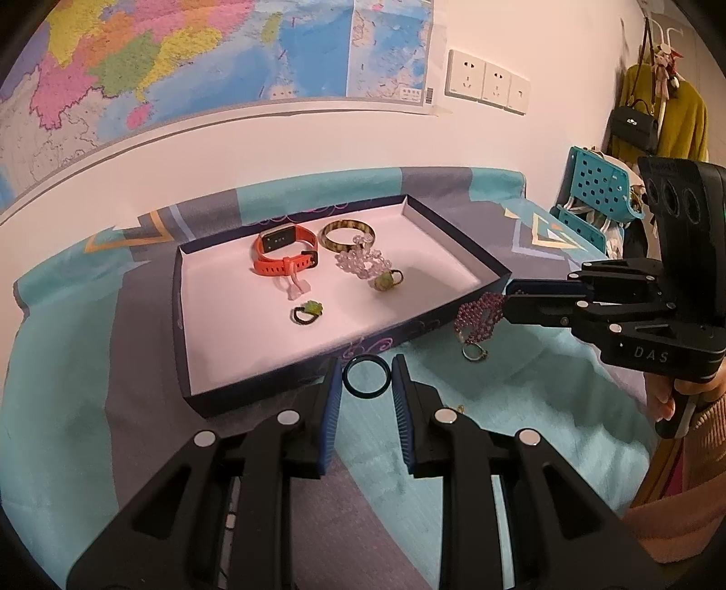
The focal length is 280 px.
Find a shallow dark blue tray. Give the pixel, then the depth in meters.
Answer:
(291, 372), 0.168 meters

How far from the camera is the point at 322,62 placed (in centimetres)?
26.8

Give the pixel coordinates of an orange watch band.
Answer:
(284, 257)

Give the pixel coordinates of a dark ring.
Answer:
[365, 377]

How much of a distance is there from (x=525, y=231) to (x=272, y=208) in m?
0.39

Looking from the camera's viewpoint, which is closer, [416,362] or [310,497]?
[310,497]

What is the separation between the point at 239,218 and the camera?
1.102 ft

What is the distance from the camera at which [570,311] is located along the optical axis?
12.3cm

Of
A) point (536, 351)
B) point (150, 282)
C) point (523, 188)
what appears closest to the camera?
point (536, 351)

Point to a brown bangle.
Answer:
[347, 234]

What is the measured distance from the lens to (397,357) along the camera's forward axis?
0.12 metres

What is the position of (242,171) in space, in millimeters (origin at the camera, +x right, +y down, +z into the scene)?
(-163, -161, 319)

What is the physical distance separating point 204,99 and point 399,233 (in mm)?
305

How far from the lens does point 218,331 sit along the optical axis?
0.687ft

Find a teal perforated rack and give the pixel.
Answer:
[595, 186]

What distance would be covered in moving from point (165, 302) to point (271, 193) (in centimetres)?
19.9

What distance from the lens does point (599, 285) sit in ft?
0.46

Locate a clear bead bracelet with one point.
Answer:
(363, 263)

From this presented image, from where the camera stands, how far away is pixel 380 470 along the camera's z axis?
0.15 meters

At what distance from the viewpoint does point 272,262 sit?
253 millimetres

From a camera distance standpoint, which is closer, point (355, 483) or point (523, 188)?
point (355, 483)

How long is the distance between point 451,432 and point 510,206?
510mm

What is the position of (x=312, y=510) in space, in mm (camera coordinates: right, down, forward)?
(-30, 126, 123)
